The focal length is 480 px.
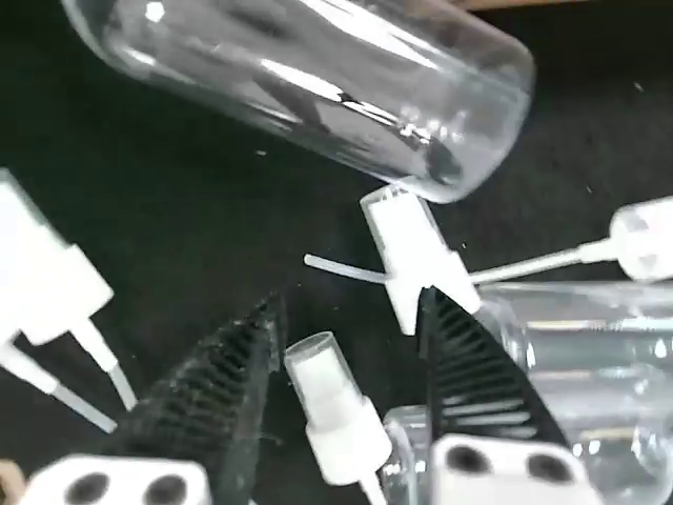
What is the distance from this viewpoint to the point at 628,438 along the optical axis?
0.167m

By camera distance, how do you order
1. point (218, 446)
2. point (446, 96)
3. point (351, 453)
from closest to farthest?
point (218, 446)
point (446, 96)
point (351, 453)

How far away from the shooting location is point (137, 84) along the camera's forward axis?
4.92 inches

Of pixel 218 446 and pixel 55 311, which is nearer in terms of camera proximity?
pixel 218 446

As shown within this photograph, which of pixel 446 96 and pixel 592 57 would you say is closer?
pixel 446 96

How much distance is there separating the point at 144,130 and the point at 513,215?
11.9cm

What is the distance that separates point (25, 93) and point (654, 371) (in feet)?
0.679

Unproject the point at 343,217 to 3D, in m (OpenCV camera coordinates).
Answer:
(0.004, -0.010, 0.149)

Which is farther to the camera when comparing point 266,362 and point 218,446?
point 266,362

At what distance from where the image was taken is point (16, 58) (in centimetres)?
11.8

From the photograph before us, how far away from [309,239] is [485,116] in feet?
0.206

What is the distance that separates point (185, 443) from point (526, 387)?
0.065 metres

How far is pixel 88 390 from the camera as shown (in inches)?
5.82

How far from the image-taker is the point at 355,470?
0.142 metres

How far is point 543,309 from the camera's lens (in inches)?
6.37

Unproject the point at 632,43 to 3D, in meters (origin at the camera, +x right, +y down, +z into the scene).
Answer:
(0.097, -0.065, 0.153)

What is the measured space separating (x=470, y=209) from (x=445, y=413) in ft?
0.281

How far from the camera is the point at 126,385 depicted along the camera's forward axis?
0.483ft

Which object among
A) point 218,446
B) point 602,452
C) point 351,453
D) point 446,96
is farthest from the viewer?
point 602,452

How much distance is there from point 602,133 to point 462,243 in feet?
0.194

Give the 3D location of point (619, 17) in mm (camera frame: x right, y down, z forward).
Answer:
(91, -72, 149)

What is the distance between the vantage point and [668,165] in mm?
170

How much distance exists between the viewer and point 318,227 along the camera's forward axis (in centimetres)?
14.8
